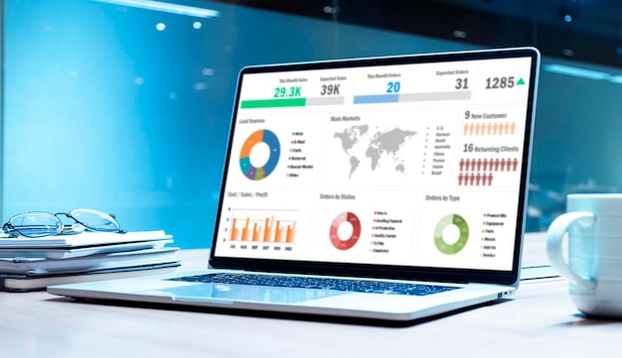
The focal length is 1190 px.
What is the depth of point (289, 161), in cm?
140.7
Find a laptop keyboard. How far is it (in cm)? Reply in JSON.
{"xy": [317, 284], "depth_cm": 123.6}
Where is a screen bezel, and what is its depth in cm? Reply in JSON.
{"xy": [388, 268], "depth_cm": 129.3}
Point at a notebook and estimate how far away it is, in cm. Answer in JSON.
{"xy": [366, 190], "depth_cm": 134.5}
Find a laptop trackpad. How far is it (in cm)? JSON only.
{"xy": [244, 294], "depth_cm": 115.6}
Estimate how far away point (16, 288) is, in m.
1.315
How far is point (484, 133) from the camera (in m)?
1.293
